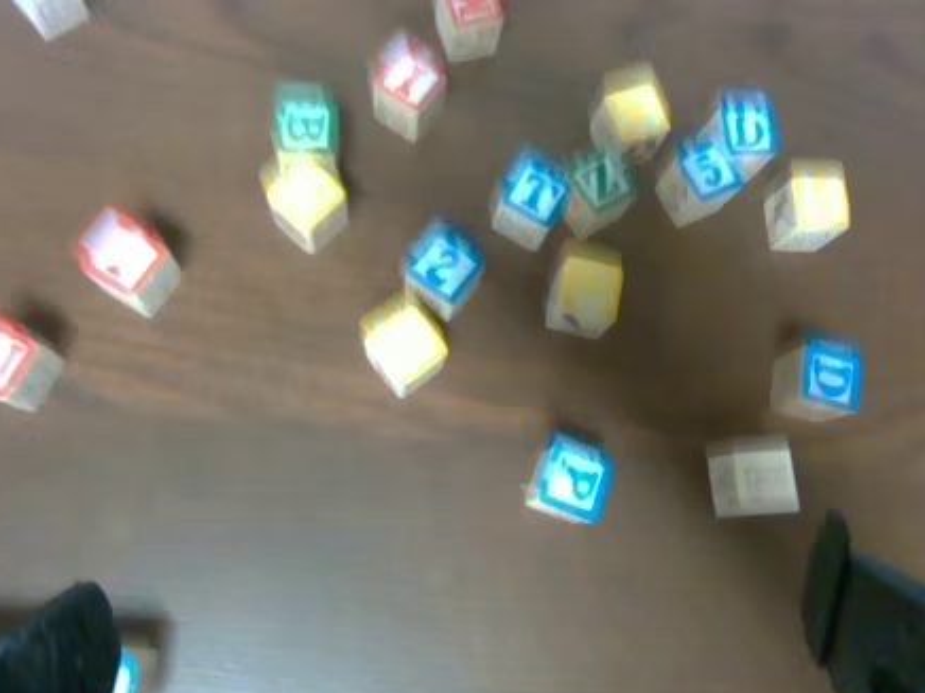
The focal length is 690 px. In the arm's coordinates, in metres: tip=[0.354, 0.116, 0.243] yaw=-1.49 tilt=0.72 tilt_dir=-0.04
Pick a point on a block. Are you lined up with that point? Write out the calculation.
Block: at (1, 361)
Spot straight below the gripper: (396, 594)
Error right in the picture ≈ -0.184 m
Error up in the picture ≈ 0.102 m
Picture right, in the arm's axes = (cos(yaw), sin(yaw)) = (cos(-1.49), sin(-1.49)) = (0.081, -0.997)
Picture up, in the arm's axes = (-sin(yaw), cos(yaw)) = (0.997, 0.081)
Move = error right × picture right + error up × picture up = -0.184 × (0.081, -0.997) + 0.102 × (0.997, 0.081) = (0.087, 0.192) m
Goal = tip + move = (0.354, 0.116) + (0.087, 0.192) = (0.441, 0.308) m
Length of the move = √(0.087² + 0.192²) = 0.211 m
Lined up (within 0.02 m)? 0.211 ≥ 0.02, so no
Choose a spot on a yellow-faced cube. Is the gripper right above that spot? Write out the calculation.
Yellow-faced cube: at (402, 335)
Spot straight below the gripper: (396, 594)
Error right in the picture ≈ 0.000 m
Error up in the picture ≈ 0.121 m
Picture right, in the arm's axes = (cos(yaw), sin(yaw)) = (cos(-1.49), sin(-1.49)) = (0.081, -0.997)
Picture up, in the arm's axes = (-sin(yaw), cos(yaw)) = (0.997, 0.081)
Move = error right × picture right + error up × picture up = 0.000 × (0.081, -0.997) + 0.121 × (0.997, 0.081) = (0.121, 0.010) m
Goal = tip + move = (0.354, 0.116) + (0.121, 0.010) = (0.475, 0.126) m
Length of the move = √(0.121² + 0.010²) = 0.121 m
Lined up (within 0.02 m)? 0.121 ≥ 0.02, so no
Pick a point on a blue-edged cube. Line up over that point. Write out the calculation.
Blue-edged cube: at (567, 490)
Spot straight below the gripper: (396, 594)
Error right in the picture ≈ 0.079 m
Error up in the picture ≈ 0.048 m
Picture right, in the arm's axes = (cos(yaw), sin(yaw)) = (cos(-1.49), sin(-1.49)) = (0.081, -0.997)
Picture up, in the arm's axes = (-sin(yaw), cos(yaw)) = (0.997, 0.081)
Move = error right × picture right + error up × picture up = 0.079 × (0.081, -0.997) + 0.048 × (0.997, 0.081) = (0.054, -0.075) m
Goal = tip + move = (0.354, 0.116) + (0.054, -0.075) = (0.408, 0.041) m
Length of the move = √(0.054² + (-0.075)²) = 0.092 m
Lined up already (within 0.02 m)? 0.092 ≥ 0.02, so no
